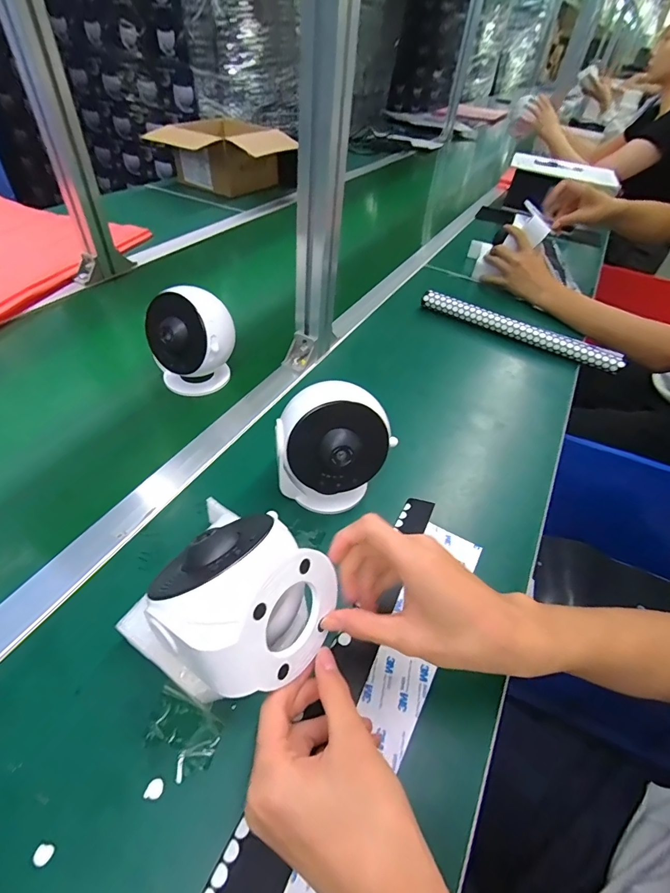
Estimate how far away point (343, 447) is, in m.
0.381
